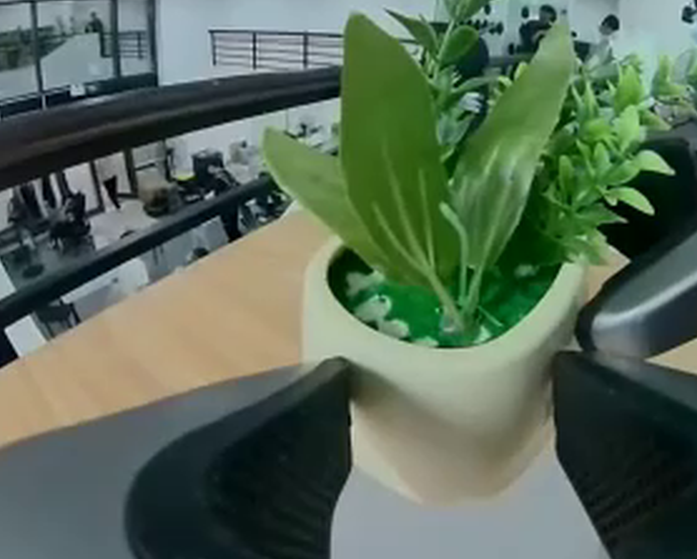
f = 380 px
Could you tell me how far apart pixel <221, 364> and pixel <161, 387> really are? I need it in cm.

7 centimetres

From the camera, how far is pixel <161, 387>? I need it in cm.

45 centimetres

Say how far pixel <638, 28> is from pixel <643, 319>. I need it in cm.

603 centimetres

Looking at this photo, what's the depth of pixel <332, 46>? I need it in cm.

596 centimetres

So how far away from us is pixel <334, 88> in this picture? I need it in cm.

87 centimetres

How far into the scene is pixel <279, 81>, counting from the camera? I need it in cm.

73 centimetres

